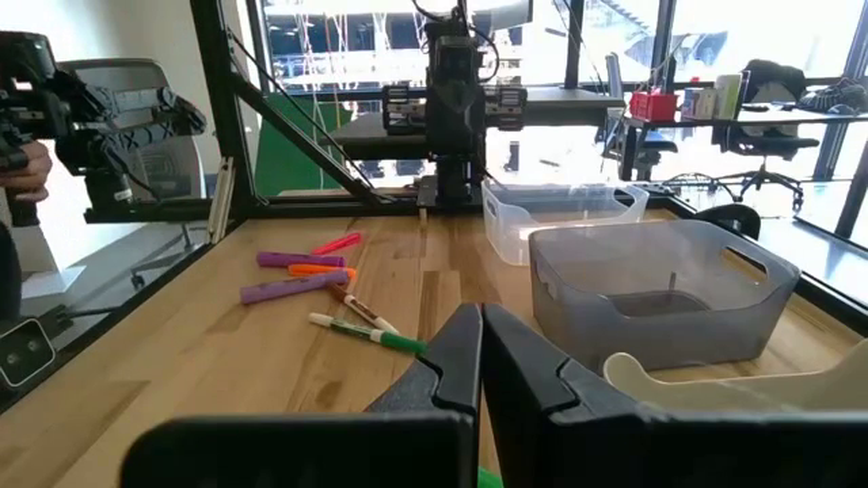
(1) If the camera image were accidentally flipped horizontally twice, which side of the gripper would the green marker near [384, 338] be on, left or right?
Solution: left
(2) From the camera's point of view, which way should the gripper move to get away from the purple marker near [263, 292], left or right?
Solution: right
